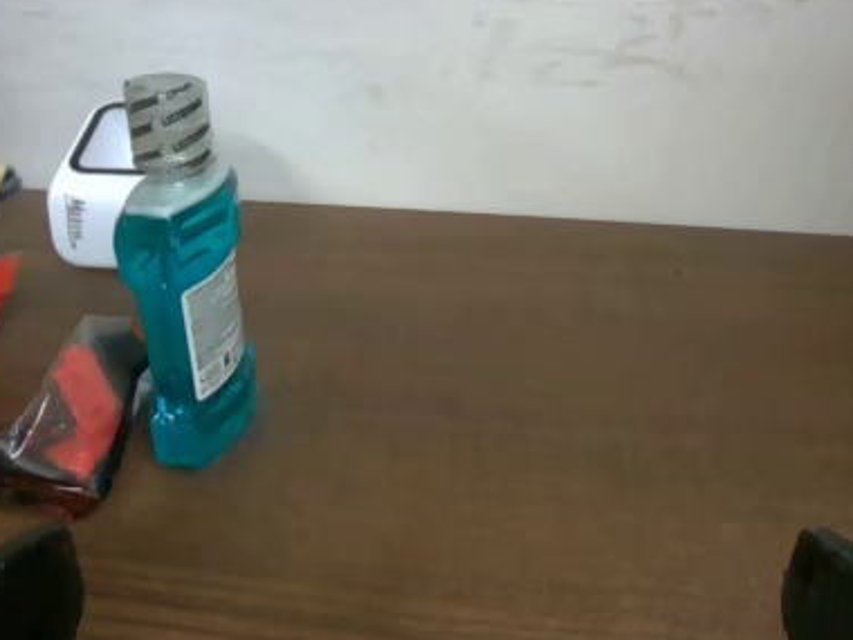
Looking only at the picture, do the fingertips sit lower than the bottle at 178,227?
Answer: Yes.
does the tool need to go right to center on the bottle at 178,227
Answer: No.
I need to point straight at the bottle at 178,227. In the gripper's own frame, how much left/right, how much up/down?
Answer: Left by 0.100 m; down by 0.023 m.
